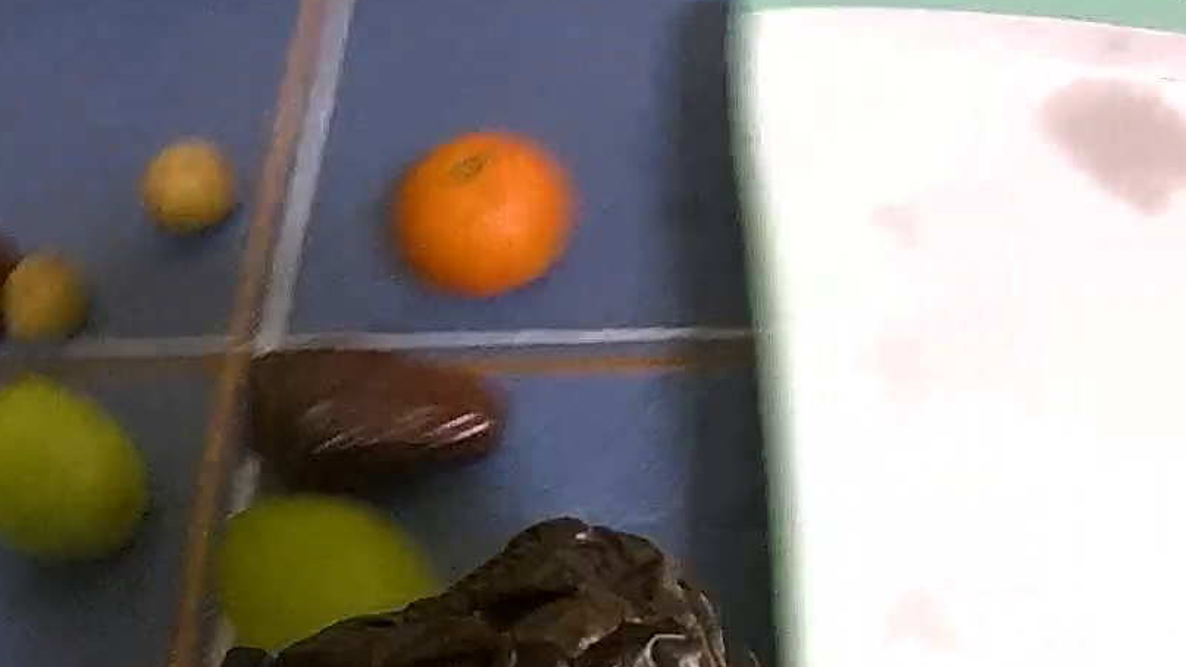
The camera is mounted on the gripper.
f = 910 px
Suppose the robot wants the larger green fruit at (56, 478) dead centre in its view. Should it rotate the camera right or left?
Left.

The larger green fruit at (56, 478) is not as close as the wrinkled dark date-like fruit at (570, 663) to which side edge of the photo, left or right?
Right.

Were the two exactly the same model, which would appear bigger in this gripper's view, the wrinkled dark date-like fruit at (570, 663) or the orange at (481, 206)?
The wrinkled dark date-like fruit.

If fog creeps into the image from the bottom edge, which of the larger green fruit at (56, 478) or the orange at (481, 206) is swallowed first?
The larger green fruit.

